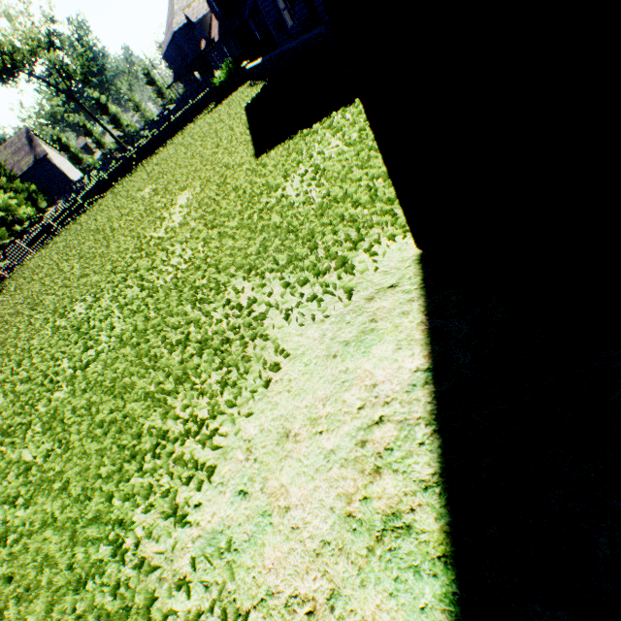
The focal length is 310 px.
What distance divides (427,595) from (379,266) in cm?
251

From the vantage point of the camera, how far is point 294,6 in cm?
1505

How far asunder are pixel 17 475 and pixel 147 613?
3.44 m

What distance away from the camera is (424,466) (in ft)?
6.06

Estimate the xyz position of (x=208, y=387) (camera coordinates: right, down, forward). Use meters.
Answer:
(-1.07, 0.80, 3.23)

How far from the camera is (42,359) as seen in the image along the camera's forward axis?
6.55 metres

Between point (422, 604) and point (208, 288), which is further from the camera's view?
point (208, 288)

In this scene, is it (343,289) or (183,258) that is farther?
(183,258)

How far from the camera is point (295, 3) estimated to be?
1486 centimetres

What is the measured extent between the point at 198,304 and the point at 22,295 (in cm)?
1388

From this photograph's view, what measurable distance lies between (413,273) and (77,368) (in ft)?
18.4

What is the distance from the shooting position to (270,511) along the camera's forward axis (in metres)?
2.15

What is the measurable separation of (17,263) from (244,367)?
27.5 m

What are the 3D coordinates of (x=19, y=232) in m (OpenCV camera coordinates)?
(-25.07, -6.74, 26.78)

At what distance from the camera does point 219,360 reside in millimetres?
3508

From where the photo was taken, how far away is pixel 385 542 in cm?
171

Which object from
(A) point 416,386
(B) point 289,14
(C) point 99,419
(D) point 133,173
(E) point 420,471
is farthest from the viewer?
(D) point 133,173

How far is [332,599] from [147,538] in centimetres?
165

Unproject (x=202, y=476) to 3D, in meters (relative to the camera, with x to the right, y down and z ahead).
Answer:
(-0.92, 1.41, 2.63)

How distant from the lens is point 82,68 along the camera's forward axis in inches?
1806

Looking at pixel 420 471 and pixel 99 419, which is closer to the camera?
pixel 420 471

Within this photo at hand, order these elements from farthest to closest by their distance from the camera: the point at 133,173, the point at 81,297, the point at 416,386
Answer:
the point at 133,173, the point at 81,297, the point at 416,386

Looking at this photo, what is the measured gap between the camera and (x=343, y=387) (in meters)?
2.47
